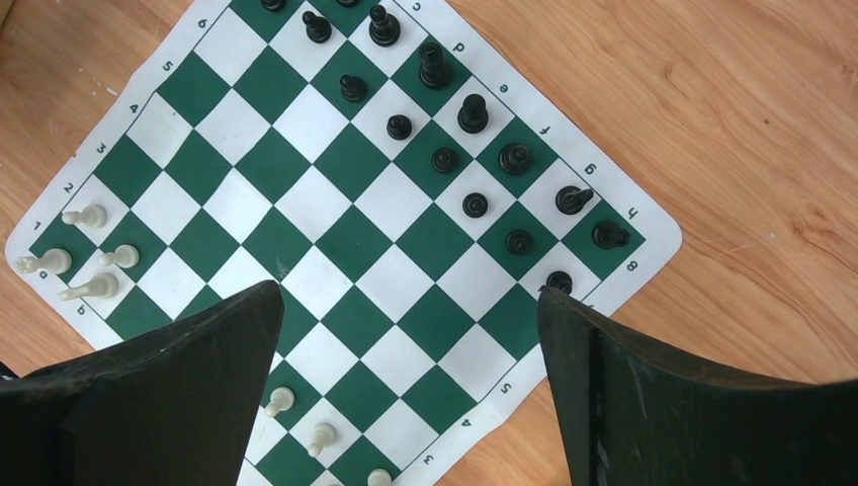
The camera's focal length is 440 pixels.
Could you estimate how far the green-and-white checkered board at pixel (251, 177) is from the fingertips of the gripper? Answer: Close to 7.3 inches.
